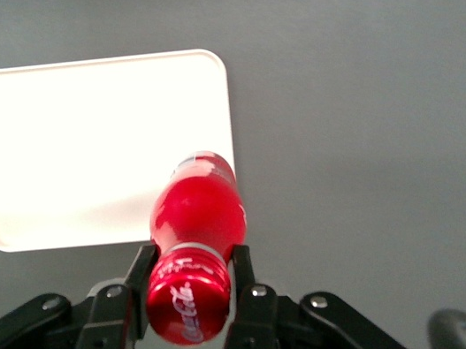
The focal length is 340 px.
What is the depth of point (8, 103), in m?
0.481
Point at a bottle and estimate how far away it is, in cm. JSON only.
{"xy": [199, 222], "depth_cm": 14.6}
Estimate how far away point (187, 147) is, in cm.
49.4
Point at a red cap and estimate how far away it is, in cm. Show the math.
Position in the image: (188, 283)
Edges: (148, 293), (229, 299)
Span in pixels = √((229 - 148)² + (299 - 293)²) = 81 px
Physical span ≈ 2.7 cm
Depth = focal length · physical span / span in pixels = 340 · 2.7 / 81 = 11.3 cm
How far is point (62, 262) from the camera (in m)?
0.521
